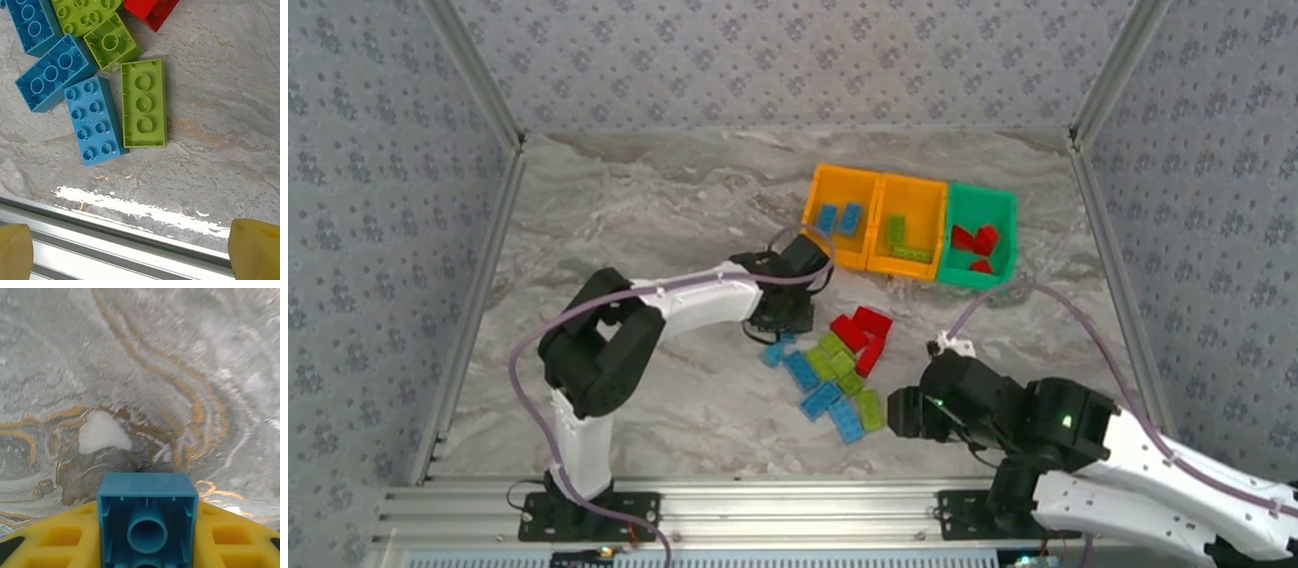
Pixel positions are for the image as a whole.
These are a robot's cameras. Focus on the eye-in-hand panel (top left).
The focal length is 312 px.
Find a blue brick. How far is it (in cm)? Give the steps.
Location: (95, 120)
Edge pixels: (83, 80), (107, 160)
Size in the image = √((107 − 83)² + (160 − 80)²) = 84 px
Actual size ≈ 6.3 cm
Distance from the camera = focal length × actual size / size in the image = 312 × 6.3 / 84 = 23.4 cm
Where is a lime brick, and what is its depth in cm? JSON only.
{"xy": [144, 102], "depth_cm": 23.4}
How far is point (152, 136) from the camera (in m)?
0.231
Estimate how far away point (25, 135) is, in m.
0.281
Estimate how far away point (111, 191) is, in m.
0.250
